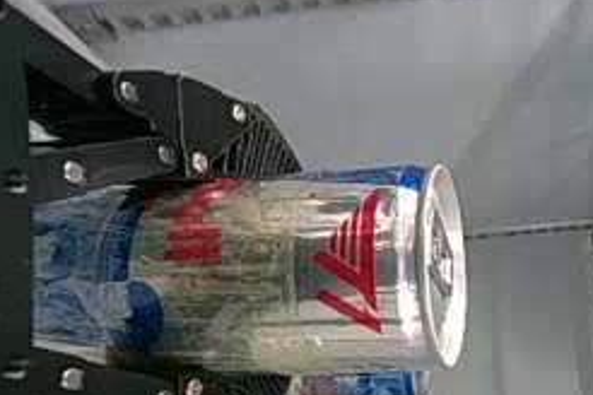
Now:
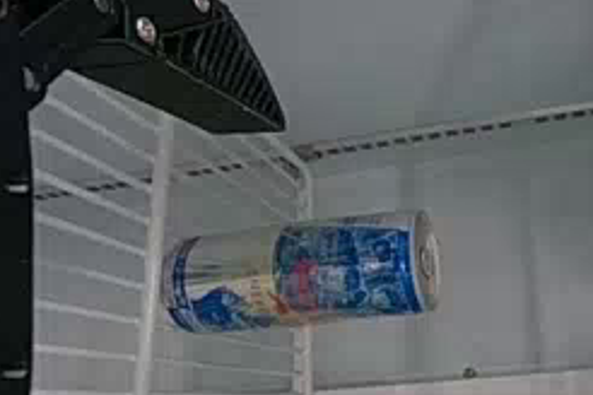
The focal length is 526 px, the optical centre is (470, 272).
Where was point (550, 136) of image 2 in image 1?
[520, 247]
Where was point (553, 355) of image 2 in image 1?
out of view
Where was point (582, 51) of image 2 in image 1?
[545, 191]
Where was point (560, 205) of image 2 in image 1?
[525, 302]
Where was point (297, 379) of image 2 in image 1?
out of view
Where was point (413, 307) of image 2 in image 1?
out of view
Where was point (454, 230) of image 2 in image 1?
hidden
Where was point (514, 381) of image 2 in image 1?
out of view
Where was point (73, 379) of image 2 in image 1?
out of view
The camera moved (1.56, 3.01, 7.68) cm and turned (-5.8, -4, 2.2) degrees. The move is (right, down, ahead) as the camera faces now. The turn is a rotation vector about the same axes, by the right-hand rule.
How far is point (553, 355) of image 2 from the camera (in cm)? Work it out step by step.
Match in image 1: out of view, so can't triangulate
Depth by eye: about 40.1 cm
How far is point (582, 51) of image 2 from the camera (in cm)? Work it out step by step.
Match in image 1: (545, 191)
Lens distortion: small
With the camera's turn undone = (545, 191) rotated by (5.8, 4, -2.2) degrees = (581, 130)
Disparity in y = 130 - 51 = 79 px
Pixels from centre = 130 - 272 = -142 px
Depth = (focal length * move down - pixels from centre * move ahead) / disparity = (526 * 3.01 - (-142) * 7.68) / 79 = (1583.26 - (-1090.56)) / 79 = 2673.82 / 79 = 33.8 cm
